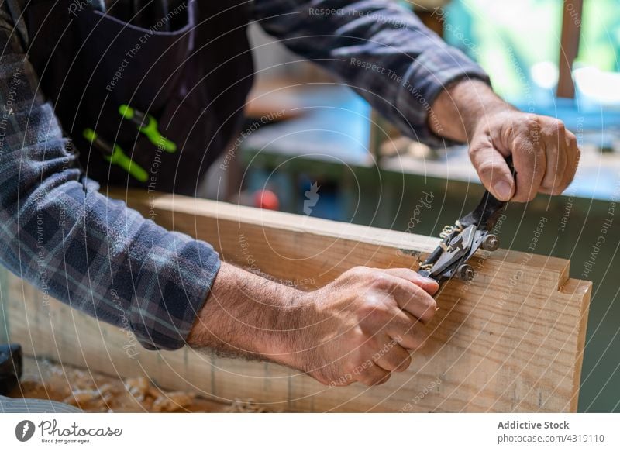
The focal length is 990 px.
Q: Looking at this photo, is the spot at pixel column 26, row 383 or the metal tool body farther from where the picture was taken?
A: The spot at pixel column 26, row 383.
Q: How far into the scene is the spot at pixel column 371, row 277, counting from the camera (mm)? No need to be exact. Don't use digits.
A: Nine hundred thirty-nine millimetres.
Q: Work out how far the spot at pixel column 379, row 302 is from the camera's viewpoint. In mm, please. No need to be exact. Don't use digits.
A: Nine hundred eighteen millimetres.
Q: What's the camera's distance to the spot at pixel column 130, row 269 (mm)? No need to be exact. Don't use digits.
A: Nine hundred fifty-eight millimetres.
